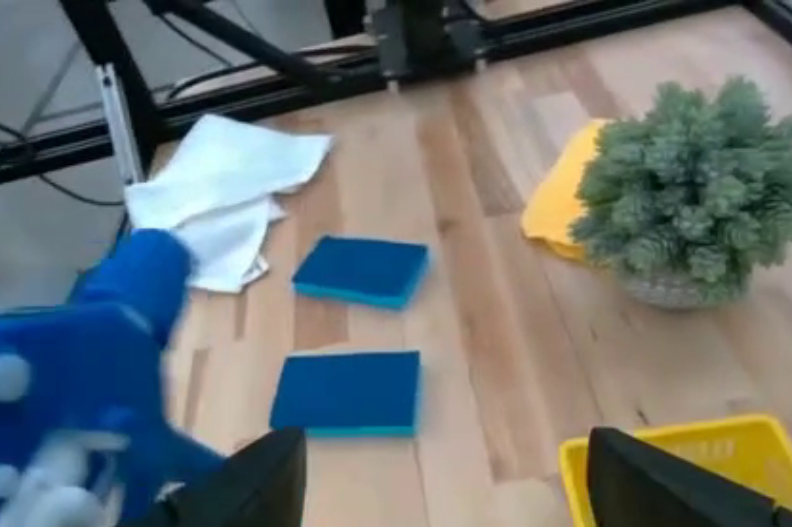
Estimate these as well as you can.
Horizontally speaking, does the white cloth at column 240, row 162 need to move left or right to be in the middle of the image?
Right
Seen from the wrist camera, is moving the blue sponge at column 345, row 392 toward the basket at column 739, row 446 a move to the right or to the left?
Right
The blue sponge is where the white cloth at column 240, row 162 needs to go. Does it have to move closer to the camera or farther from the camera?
Closer
